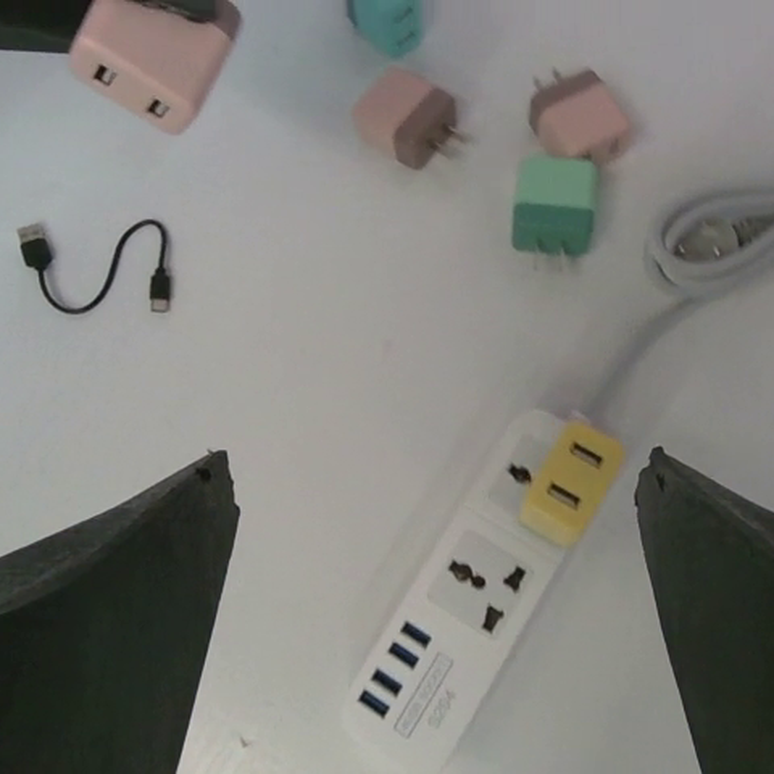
Query: Suppose the camera faces due south. Is the yellow plug at (570,478) on the east or west side of the held pink plug at (153,55)?
Result: west
Query: In a frame centered on the white power strip at (466,620) with image x pointing right, is the x coordinate of the held pink plug at (153,55) negative or positive?
Result: negative
